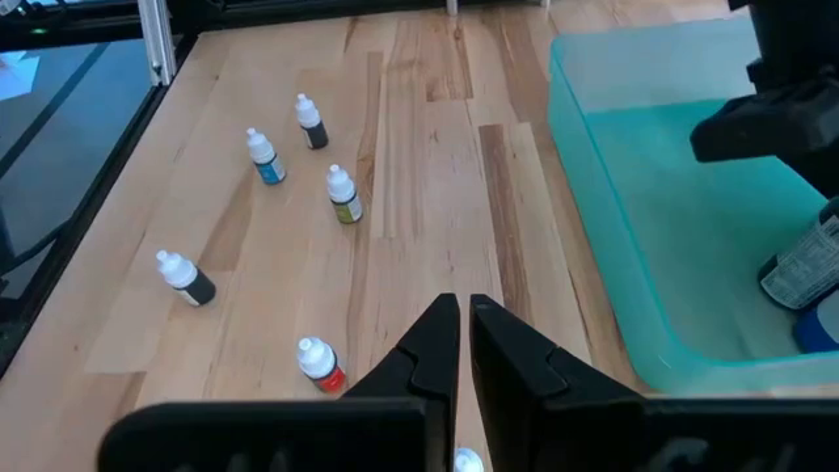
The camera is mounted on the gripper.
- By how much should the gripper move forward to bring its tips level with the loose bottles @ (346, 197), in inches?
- Roughly 7.4 inches.
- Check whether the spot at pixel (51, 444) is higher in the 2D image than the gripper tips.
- No.
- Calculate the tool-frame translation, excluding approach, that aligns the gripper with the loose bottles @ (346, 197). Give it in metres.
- Left 0.066 metres, then down 0.021 metres.
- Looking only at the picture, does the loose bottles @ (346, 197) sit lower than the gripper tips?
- No.
